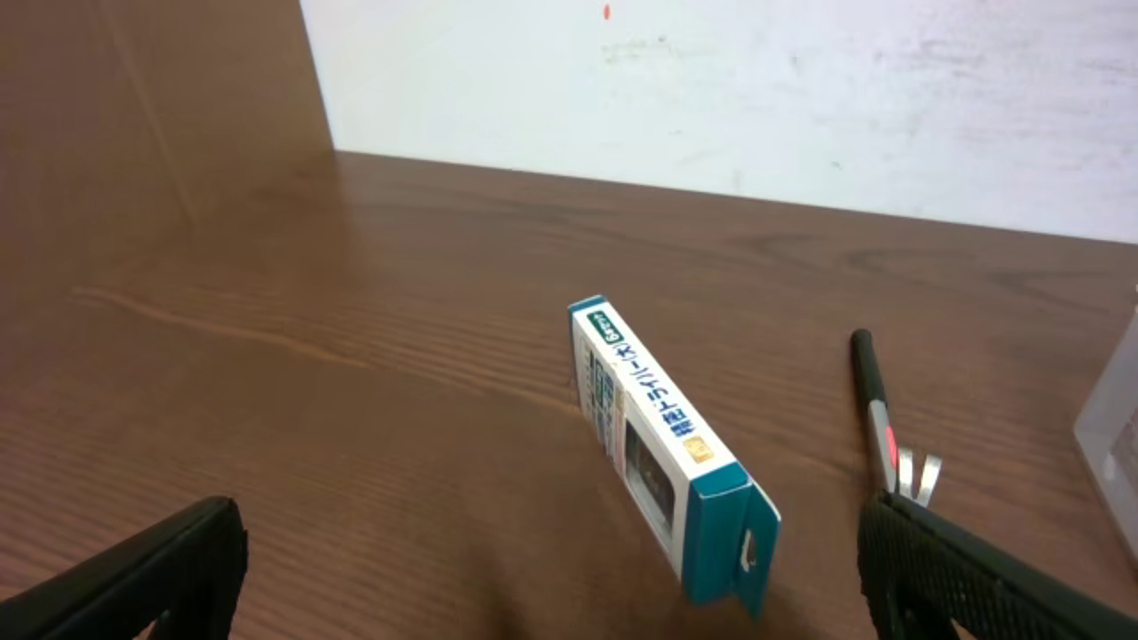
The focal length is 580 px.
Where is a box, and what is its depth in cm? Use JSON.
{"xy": [708, 509], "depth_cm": 20.7}
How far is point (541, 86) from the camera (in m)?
0.601
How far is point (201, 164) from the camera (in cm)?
55.8
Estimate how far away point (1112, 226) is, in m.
0.507
